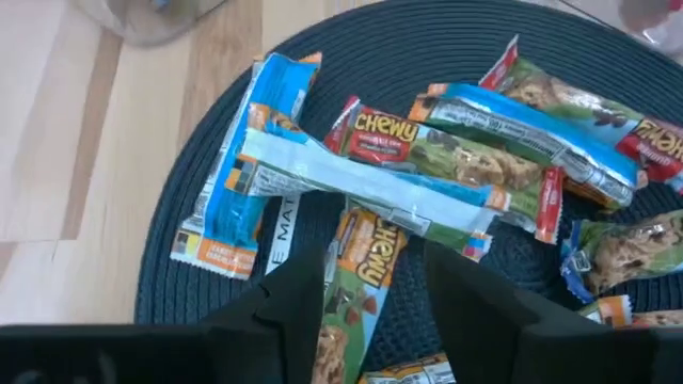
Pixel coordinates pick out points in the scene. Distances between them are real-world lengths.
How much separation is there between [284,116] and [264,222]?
0.177 ft

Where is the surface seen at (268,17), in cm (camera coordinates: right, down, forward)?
(-5.2, -12.3, 24.0)

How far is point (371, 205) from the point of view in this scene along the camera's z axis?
160 millimetres

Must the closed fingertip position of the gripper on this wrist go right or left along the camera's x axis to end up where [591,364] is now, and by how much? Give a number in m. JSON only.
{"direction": "right", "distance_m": 0.021}

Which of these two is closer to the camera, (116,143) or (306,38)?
(116,143)

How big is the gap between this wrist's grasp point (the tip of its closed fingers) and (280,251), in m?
0.076

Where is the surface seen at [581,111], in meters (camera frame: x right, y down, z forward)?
(0.133, -0.047, 0.192)

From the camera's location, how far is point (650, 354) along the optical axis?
1.44 inches

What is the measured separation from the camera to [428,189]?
163 millimetres

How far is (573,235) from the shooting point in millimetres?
175

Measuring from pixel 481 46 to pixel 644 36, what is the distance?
0.398 ft

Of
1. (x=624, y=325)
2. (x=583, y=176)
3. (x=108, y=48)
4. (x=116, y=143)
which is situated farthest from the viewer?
(x=108, y=48)

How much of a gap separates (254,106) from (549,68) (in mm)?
196

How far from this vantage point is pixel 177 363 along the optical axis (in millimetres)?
36

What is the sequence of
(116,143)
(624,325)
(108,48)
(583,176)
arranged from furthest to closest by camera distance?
(108,48) > (116,143) > (583,176) > (624,325)

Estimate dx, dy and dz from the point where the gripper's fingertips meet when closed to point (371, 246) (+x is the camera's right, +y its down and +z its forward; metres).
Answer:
(0.003, 0.006, 0.051)

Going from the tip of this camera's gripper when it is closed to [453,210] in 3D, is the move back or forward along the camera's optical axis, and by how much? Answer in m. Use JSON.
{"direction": "forward", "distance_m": 0.053}

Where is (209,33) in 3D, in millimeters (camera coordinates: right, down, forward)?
(-90, -109, 232)

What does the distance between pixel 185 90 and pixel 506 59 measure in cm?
19.6

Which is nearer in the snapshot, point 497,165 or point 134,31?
point 497,165

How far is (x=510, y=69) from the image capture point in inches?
8.21

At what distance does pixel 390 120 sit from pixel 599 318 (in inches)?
5.31

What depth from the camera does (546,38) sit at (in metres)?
0.241

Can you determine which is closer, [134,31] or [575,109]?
[575,109]

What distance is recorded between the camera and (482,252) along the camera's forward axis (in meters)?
0.161

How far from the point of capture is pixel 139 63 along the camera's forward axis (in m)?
0.221

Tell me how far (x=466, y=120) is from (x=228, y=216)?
13.4 centimetres
